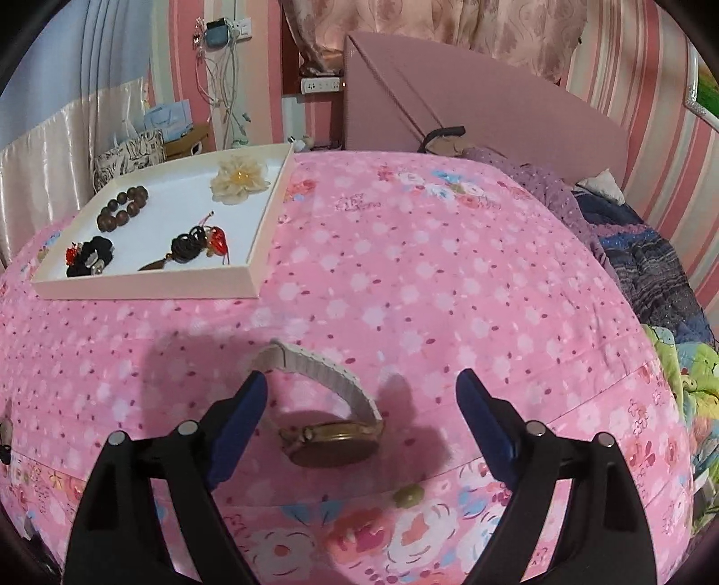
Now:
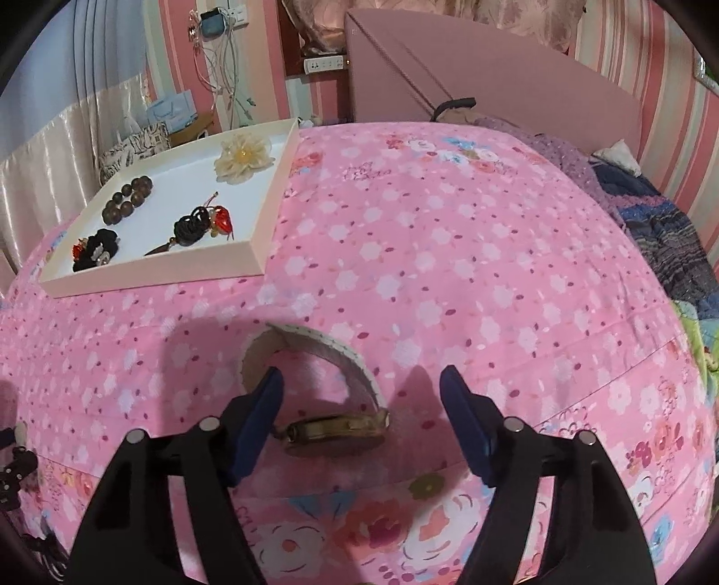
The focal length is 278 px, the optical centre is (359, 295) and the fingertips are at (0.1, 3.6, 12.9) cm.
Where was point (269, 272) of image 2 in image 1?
[264, 296]
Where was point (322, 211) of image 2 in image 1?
[315, 240]
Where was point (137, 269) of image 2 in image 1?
[133, 282]
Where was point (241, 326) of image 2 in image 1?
[236, 346]
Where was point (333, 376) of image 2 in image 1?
[322, 396]
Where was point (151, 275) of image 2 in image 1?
[147, 289]
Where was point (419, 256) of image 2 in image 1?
[404, 288]
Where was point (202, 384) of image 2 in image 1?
[198, 398]
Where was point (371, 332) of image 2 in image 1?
[358, 358]
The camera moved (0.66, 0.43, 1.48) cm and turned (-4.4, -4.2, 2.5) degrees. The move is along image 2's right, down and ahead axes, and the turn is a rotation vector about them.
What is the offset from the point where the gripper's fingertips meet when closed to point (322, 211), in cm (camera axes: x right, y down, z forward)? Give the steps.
In image 1: (315, 240)
Lens distortion: small
With the camera's turn undone = (315, 240) rotated by (4.4, 4.2, -2.5) degrees = (332, 220)
Parallax in x = 332 - 322 = 10 px
Pixels from centre = 332 - 359 = -27 px
Depth = (focal length * move right - pixels from centre * move ahead) / parallax = (278 * 0.66 - (-27) * 1.48) / 10 = (183.48 - (-39.96)) / 10 = 223.44 / 10 = 22.3 cm
Right of the camera ~ -3.1 cm
Down from the camera ~ -7.0 cm
Offset = (right, down, depth) - fingertips = (-3.1, -7.0, 22.3) - (0.1, 3.6, 12.9) = (-3.2, -10.6, 9.4) cm
Between the fingers? no
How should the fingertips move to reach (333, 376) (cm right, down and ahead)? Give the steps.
In image 1: (322, 396)
Lens distortion: small
With the camera's turn undone = (322, 396) rotated by (4.4, 4.2, -2.5) degrees = (347, 373)
Parallax in x = 347 - 333 = 14 px
Pixels from centre = 347 - 359 = -12 px
Depth = (focal length * move right - pixels from centre * move ahead) / parallax = (278 * 0.66 - (-12) * 1.48) / 14 = (183.48 - (-17.76)) / 14 = 201.24 / 14 = 14.4 cm
Right of the camera = (x - centre x) * depth / focal length = (333 - 359) * 14.4 / 278 = -1.3 cm
Down from the camera = (y - centre y) * depth / focal length = (376 - 295) * 14.4 / 278 = 4.2 cm
Offset = (right, down, depth) - fingertips = (-1.3, 4.2, 14.4) - (0.1, 3.6, 12.9) = (-1.4, 0.6, 1.5) cm
Between the fingers? maybe
